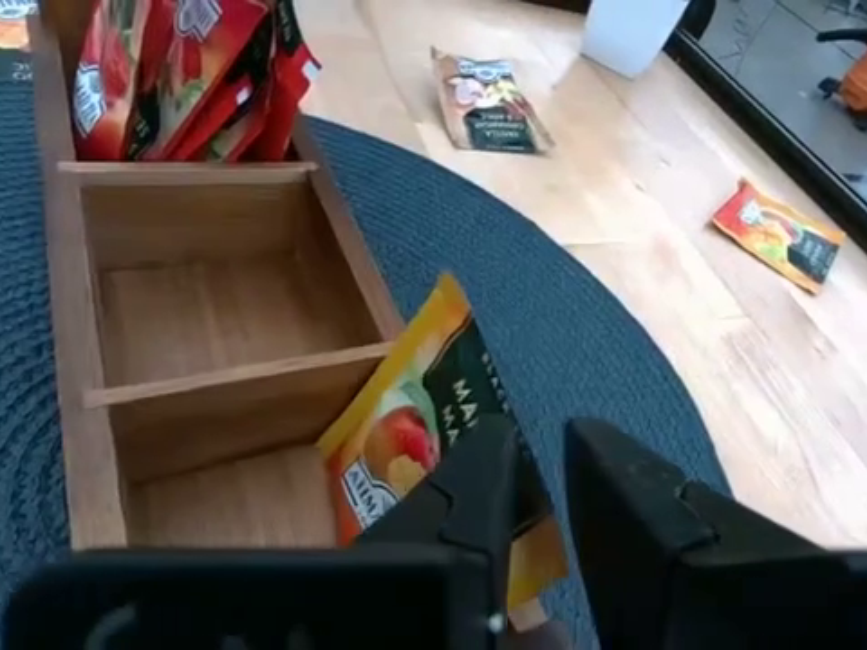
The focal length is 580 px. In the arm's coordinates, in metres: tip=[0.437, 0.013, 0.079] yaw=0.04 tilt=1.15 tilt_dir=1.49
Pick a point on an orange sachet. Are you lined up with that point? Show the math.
Orange sachet: pixel (425, 425)
Going straight down, the gripper lands at: (441, 583)
Offset right in the picture ≈ -0.018 m
Offset up in the picture ≈ 0.013 m
Picture right, in the arm's axes = (cos(yaw), sin(yaw)) = (cos(0.04), sin(0.04)) = (0.999, 0.040)
Picture up, in the arm's axes = (-sin(yaw), cos(yaw)) = (-0.040, 0.999)
Move = offset right × picture right + offset up × picture up = -0.018 × (0.999, 0.040) + 0.013 × (-0.040, 0.999) = (-0.019, 0.012) m
Goal = tip + move = (0.437, 0.013) + (-0.019, 0.012) = (0.418, 0.025) m
Distance to move = √((-0.019)² + 0.012²) = 0.022 m
Lined up (within 0.02 m)? 0.022 ≥ 0.02, so no
